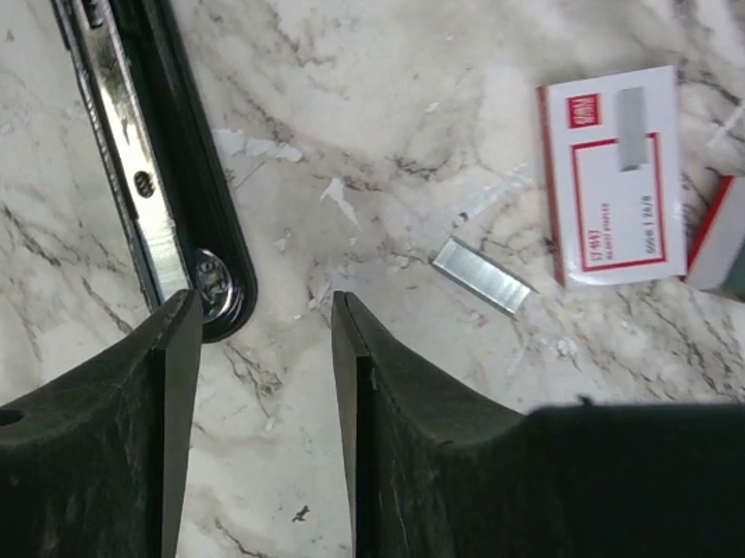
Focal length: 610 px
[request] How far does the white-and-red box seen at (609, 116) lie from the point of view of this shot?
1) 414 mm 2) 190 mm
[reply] 2)
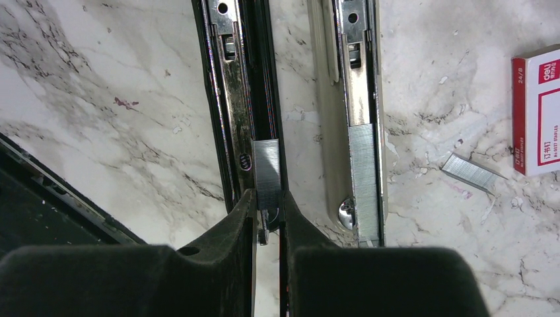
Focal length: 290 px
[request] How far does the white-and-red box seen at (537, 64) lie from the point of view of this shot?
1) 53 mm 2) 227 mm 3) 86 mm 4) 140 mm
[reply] 4)
